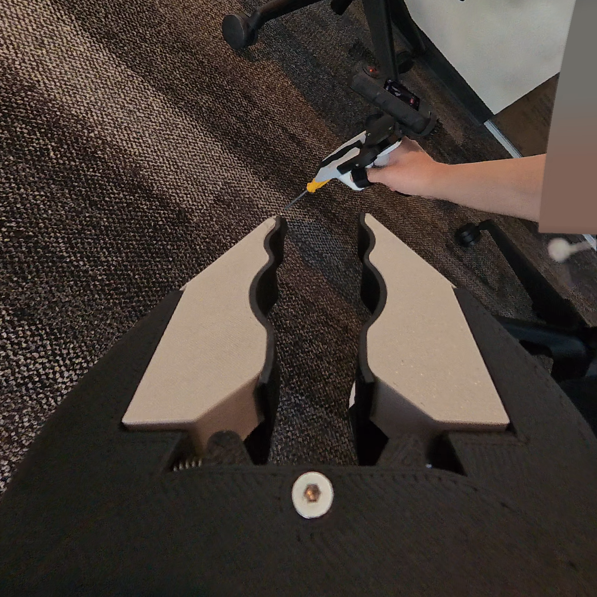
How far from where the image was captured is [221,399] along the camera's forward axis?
7.2 cm

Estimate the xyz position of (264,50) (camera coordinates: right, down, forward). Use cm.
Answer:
(-7.4, -55.8, 72.1)

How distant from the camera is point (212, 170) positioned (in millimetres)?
584

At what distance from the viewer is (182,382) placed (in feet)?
0.25

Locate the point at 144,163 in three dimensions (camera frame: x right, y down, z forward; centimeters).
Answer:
(-23.1, -20.9, 52.6)

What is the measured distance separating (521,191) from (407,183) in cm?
13.6

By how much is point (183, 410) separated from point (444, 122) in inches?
51.49

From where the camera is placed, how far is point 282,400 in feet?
1.85

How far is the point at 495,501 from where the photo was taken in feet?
0.17

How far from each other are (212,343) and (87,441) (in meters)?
0.03

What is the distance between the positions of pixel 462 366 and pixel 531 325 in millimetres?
788

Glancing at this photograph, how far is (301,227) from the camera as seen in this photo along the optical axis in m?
0.66

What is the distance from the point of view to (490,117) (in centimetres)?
119.5

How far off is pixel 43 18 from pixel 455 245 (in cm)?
96.9

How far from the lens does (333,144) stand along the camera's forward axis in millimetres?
770

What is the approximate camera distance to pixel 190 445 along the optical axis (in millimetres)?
69

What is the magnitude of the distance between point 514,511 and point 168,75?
0.72 meters

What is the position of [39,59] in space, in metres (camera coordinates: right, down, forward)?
(-0.360, -0.337, 0.474)
